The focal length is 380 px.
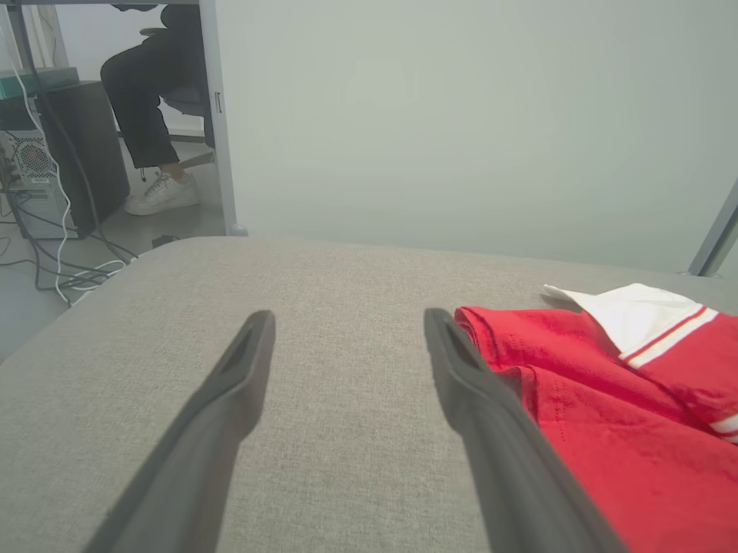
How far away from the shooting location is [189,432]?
65 millimetres

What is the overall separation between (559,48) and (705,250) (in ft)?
1.691

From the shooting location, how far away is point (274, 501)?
197 mm

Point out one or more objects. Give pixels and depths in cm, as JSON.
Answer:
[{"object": "computer tower", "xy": [55, 153], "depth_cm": 112.1}, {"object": "seated person", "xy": [148, 100], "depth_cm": 142.8}]

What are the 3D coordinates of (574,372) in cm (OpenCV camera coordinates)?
(14.7, 6.9, 27.1)

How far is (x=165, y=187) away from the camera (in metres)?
1.584

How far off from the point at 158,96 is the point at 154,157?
9.26 inches

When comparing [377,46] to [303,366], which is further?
[377,46]

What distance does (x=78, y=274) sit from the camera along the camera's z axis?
43.40 inches

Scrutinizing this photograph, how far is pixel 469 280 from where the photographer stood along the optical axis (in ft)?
1.353

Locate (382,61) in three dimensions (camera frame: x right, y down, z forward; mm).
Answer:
(23, -369, 662)

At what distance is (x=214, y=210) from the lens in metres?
1.655

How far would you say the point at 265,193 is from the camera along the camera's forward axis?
0.803 metres

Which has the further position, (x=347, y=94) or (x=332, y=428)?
(x=347, y=94)

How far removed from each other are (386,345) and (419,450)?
96 mm

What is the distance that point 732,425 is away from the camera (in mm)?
228

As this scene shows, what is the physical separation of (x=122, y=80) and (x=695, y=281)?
5.688 ft

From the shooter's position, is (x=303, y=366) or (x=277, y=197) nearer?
(x=303, y=366)
